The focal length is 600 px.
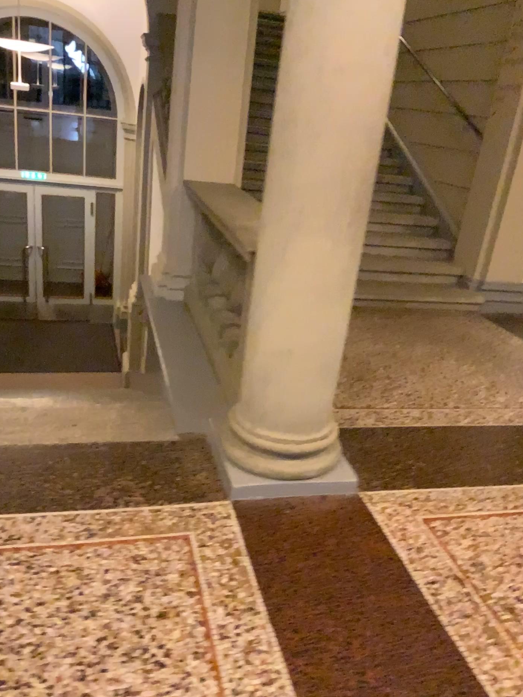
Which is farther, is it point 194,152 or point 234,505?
point 194,152

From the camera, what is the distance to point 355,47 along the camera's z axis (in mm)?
1856

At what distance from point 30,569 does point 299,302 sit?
1.23 m

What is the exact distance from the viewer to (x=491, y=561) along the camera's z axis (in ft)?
7.01

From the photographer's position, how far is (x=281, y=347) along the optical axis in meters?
2.23

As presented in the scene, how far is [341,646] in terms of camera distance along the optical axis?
173 centimetres

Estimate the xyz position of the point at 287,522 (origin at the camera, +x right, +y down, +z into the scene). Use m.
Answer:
(0.10, 0.64, 2.22)

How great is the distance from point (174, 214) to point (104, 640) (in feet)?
11.5

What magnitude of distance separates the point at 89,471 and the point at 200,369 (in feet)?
3.59

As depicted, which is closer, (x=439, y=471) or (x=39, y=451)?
(x=39, y=451)

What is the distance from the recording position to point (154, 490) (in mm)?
2297

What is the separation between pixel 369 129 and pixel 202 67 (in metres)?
2.49

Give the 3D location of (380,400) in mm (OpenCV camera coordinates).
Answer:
(647, 284, 3271)

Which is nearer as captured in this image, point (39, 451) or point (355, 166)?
point (355, 166)

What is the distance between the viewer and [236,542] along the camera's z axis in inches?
82.1

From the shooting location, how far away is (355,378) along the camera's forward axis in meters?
3.50

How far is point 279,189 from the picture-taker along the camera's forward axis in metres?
2.08

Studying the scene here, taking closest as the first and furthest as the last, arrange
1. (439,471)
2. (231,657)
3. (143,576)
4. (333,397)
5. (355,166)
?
(231,657)
(143,576)
(355,166)
(439,471)
(333,397)

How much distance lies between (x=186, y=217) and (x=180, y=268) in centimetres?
38

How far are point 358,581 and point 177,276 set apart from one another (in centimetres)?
307

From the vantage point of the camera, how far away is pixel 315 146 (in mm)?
1964

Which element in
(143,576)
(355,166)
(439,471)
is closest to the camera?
(143,576)

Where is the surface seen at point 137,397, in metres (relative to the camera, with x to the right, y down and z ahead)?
(-0.63, 0.25, 3.05)
